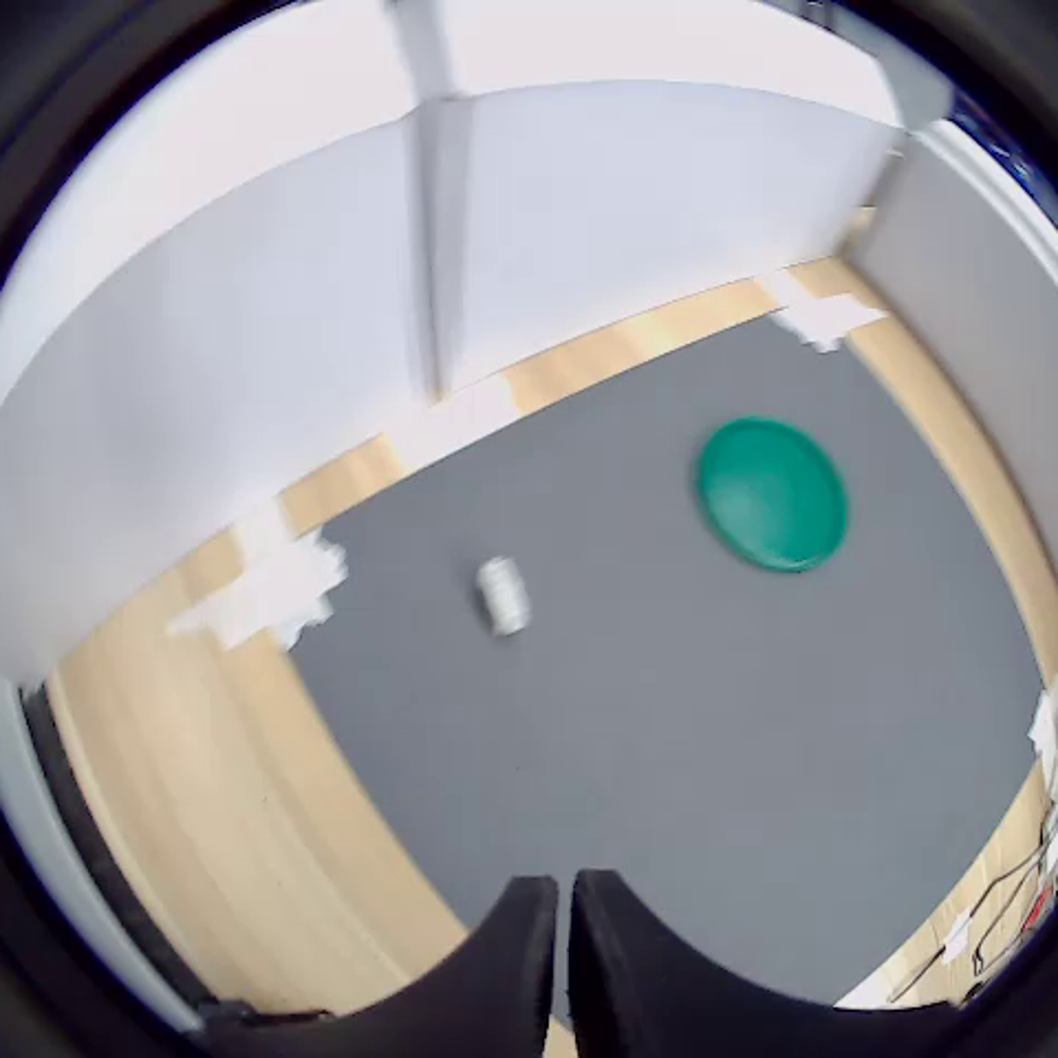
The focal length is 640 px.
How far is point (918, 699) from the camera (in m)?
0.27
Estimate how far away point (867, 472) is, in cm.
32.0
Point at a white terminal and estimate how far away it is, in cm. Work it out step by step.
Location: (503, 598)
Endpoints: (490, 558), (517, 633)
Apparent size = √((517 - 490)² + (633 - 558)²) = 80 px
Actual size ≈ 3.2 cm
Depth = focal length × actual size / apparent size = 640 × 3.2 / 80 = 25.6 cm
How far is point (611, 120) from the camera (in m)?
0.17
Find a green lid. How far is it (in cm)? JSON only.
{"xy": [772, 492], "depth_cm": 30.2}
